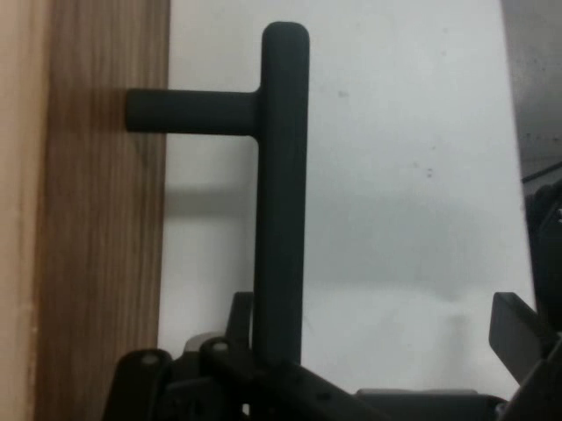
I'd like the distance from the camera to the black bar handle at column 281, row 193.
Around 0.131m.

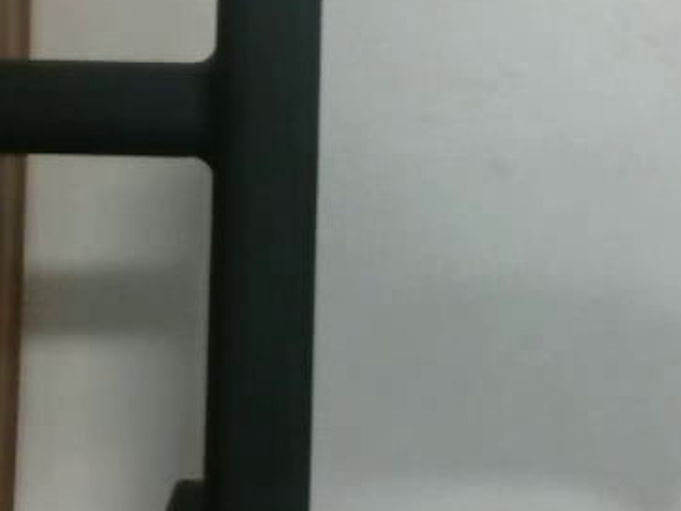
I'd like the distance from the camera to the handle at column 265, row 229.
Around 0.132m.

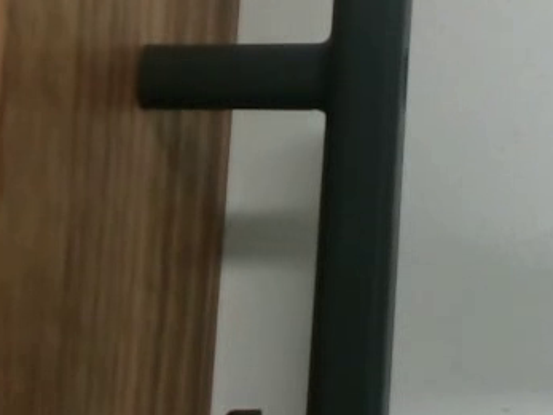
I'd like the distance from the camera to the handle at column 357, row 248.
Around 0.188m.

